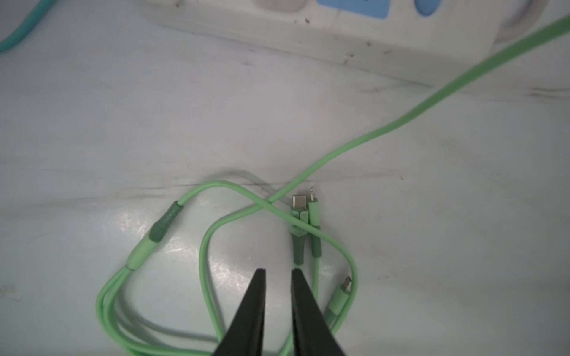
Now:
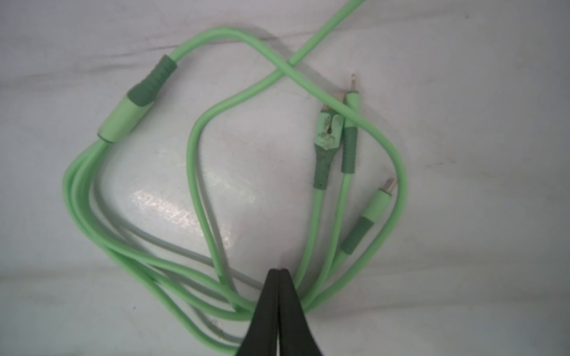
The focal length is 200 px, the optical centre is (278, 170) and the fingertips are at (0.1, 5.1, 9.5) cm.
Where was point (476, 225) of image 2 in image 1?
[413, 321]
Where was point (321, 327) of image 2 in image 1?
out of view
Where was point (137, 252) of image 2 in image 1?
[156, 348]
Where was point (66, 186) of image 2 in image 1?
[99, 308]
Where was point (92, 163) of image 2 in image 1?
[120, 286]
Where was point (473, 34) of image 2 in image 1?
[407, 190]
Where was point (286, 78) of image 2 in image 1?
[265, 210]
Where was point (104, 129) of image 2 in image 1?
[130, 262]
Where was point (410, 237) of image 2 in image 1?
[365, 331]
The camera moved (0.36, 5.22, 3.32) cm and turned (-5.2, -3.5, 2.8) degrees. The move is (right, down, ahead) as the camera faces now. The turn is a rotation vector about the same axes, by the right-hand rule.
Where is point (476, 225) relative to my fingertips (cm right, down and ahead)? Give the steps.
Match in image 1: (413, 321)
Lens distortion: small, but non-square pixels can throw off triangulation
Depth by eye ≈ 9.6 cm
Right of the camera ≈ 9.6 cm
Down from the camera ≈ 2.5 cm
From the fingertips = (right, down, depth) - fingertips = (9.6, 2.5, 9.6) - (0.1, 5.1, 9.5) = (9.5, -2.6, 0.1) cm
Between the fingers? no
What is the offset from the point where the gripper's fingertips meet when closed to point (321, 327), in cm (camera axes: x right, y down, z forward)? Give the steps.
Match in image 1: out of view, so can't triangulate
Depth by eye ≈ 10.5 cm
Right of the camera ≈ 2.3 cm
Down from the camera ≈ 7.7 cm
From the fingertips = (right, down, depth) - fingertips = (2.3, 7.7, 10.5) - (0.1, 5.1, 9.5) = (2.2, 2.6, 1.0) cm
Between the fingers? no
